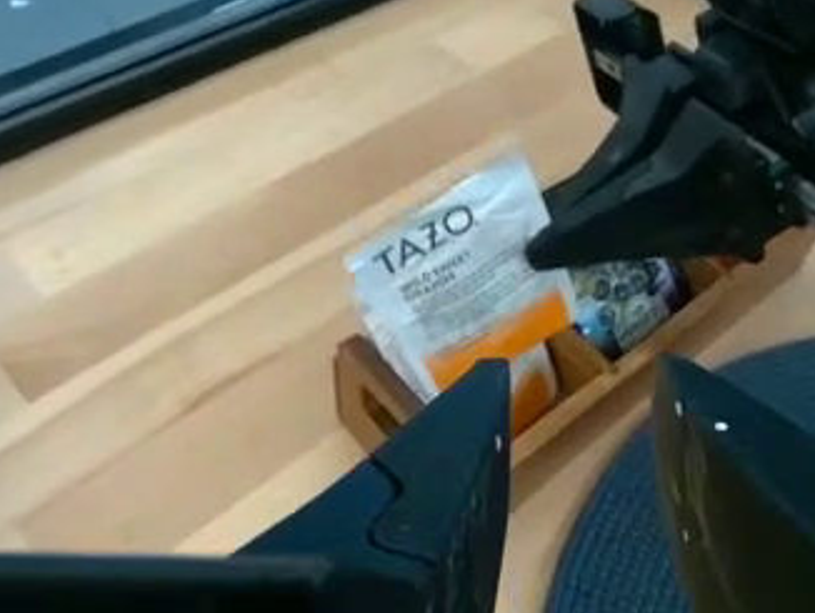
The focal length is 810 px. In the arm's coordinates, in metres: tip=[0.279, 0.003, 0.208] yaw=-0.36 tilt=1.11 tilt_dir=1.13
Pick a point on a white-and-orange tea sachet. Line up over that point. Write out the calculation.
White-and-orange tea sachet: at (453, 268)
Spot straight below the gripper: below the picture
Error right in the picture ≈ -0.001 m
Error up in the picture ≈ 0.135 m
Picture right, in the arm's axes = (cos(yaw), sin(yaw)) = (cos(-0.36), sin(-0.36)) = (0.936, -0.352)
Picture up, in the arm's axes = (-sin(yaw), cos(yaw)) = (0.352, 0.936)
Move = error right × picture right + error up × picture up = -0.001 × (0.936, -0.352) + 0.135 × (0.352, 0.936) = (0.047, 0.127) m
Target = tip + move = (0.279, 0.003) + (0.047, 0.127) = (0.326, 0.130) m
Length of the move = √(0.047² + 0.127²) = 0.135 m
Lined up before the move (within 0.02 m)? 0.135 ≥ 0.02, so no
